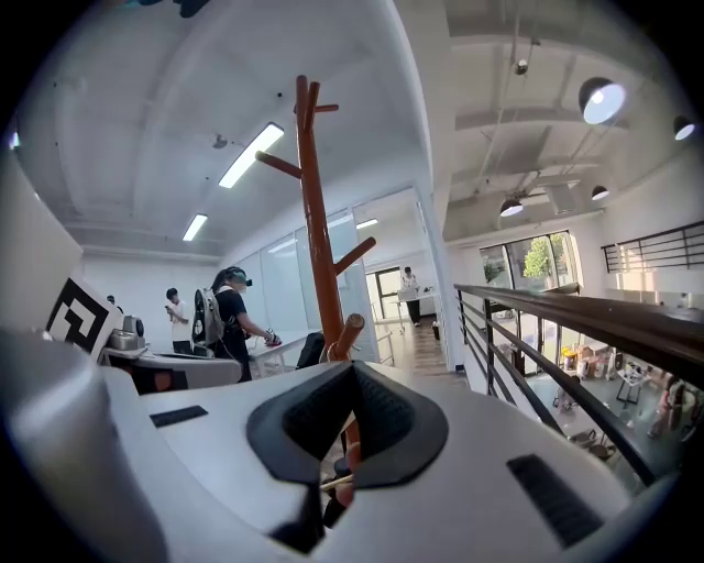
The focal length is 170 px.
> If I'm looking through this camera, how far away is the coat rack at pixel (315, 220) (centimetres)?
24.4 centimetres or so.
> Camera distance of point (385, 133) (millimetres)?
About 2038 millimetres.
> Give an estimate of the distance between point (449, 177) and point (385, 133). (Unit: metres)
Roughly 1.369 metres in a straight line.
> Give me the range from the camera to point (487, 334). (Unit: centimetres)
That's 101.3 centimetres.
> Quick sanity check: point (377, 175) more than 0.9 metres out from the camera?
yes
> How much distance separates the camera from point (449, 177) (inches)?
Its depth is about 58.9 inches.
